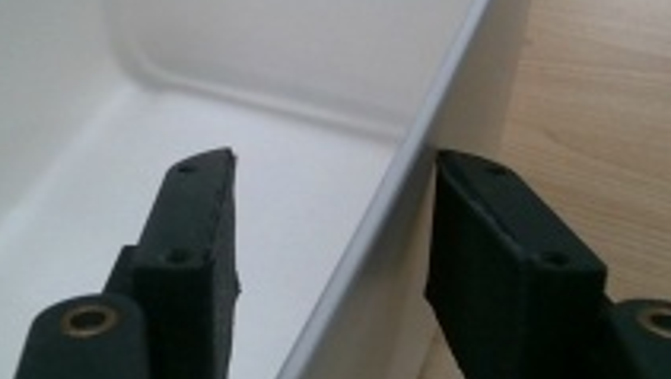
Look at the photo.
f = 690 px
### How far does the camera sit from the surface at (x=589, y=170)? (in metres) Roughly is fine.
~0.26 m

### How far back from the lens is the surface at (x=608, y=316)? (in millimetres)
~77 mm

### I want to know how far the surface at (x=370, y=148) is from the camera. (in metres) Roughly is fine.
~0.27 m

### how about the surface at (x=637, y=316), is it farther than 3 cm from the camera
Yes

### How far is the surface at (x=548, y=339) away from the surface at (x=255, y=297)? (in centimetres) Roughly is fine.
~16 cm

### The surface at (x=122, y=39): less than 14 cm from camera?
No

